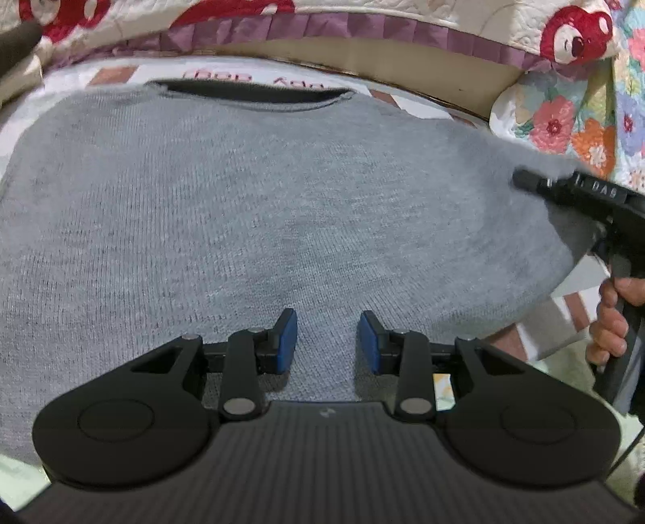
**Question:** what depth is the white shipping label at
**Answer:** This image doesn't seem to have a white shipping label in it.

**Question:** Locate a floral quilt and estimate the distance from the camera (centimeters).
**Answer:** x=572, y=120, 52.5 centimeters

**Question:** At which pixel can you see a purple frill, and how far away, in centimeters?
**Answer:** x=363, y=28, 39.4 centimeters

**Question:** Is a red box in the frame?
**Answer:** no

